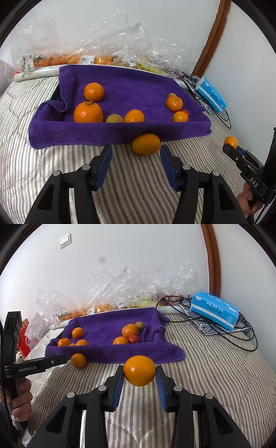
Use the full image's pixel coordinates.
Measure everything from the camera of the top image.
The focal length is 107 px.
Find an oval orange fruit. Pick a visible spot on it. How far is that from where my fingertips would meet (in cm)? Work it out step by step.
Where the fingertips would meet: pixel (136, 147), depth ≈ 13.1 cm
Oval orange fruit: pixel (145, 144), depth ≈ 14.1 cm
Ahead = object depth - fingertip depth = 14.1 - 13.1 = 1.0 cm
Right of the fingertips ≈ 1.3 cm
Down from the fingertips ≈ -0.2 cm
Distance = sqrt(ahead^2 + right^2 + down^2) = sqrt(1.0^2 + 1.3^2 + (-0.2)^2) = 1.7 cm
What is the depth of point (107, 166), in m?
0.091
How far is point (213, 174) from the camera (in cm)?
5.9
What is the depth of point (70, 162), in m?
0.113
